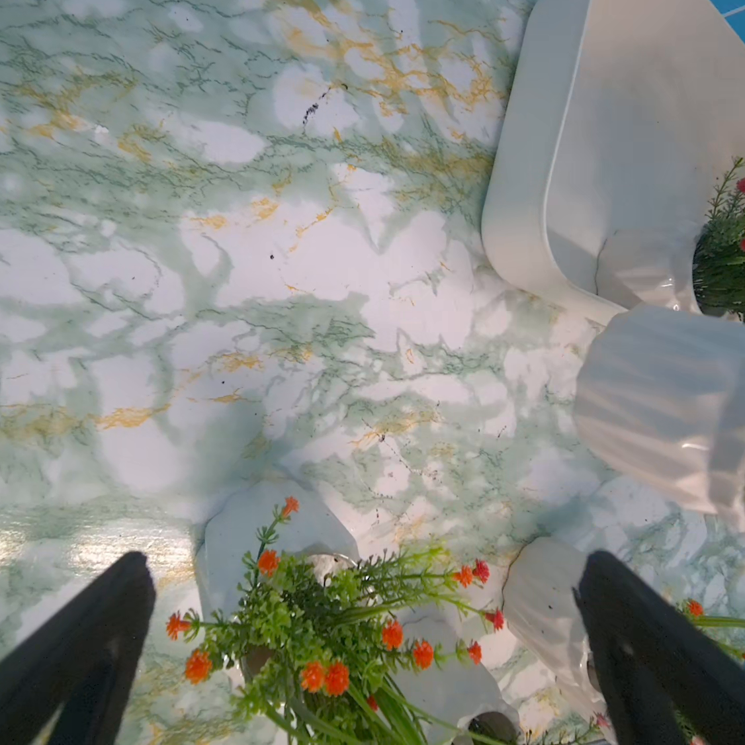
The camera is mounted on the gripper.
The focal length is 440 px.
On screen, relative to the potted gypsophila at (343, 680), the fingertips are higher.
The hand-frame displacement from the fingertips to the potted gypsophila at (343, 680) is 0 centimetres to the left, 7 centimetres down and 2 centimetres forward.
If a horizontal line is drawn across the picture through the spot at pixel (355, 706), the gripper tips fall above it.
